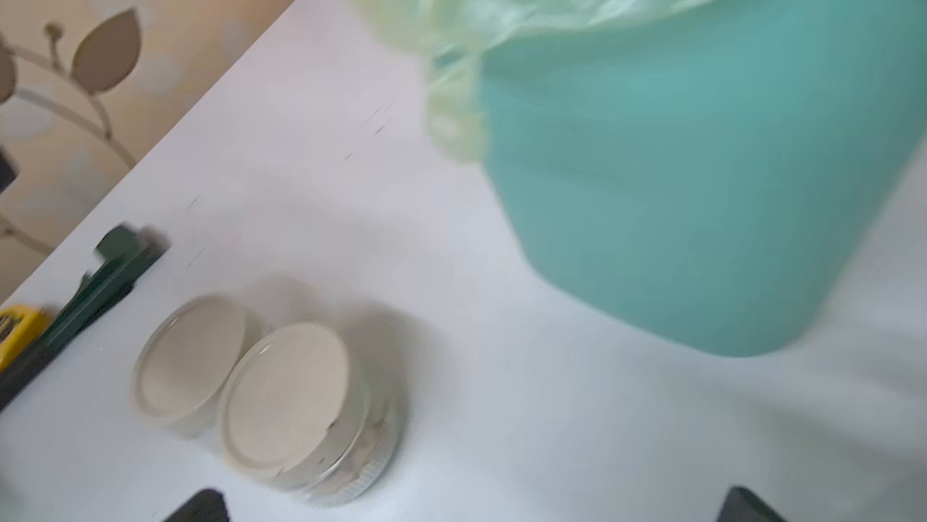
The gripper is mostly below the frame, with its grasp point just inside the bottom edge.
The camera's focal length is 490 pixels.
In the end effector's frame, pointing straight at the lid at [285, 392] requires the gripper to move down.
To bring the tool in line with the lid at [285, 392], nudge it left.
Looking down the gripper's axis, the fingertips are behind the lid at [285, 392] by 14.5 cm.
